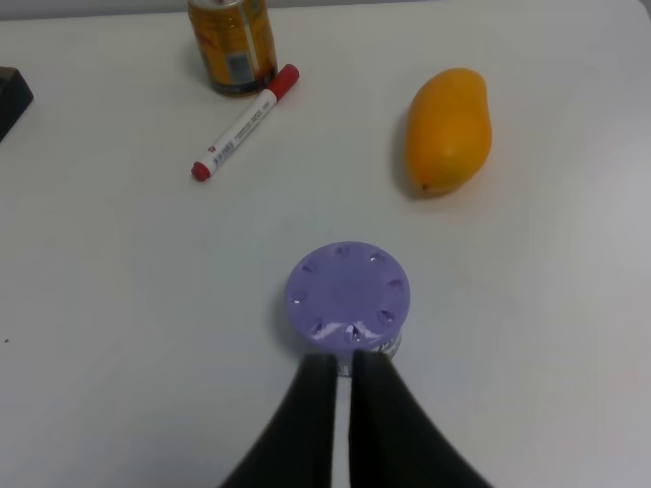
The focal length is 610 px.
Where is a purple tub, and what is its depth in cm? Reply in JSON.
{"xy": [347, 295], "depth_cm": 34.9}
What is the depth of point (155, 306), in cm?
42.5
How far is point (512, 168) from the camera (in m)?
0.472
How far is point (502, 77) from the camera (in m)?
0.533
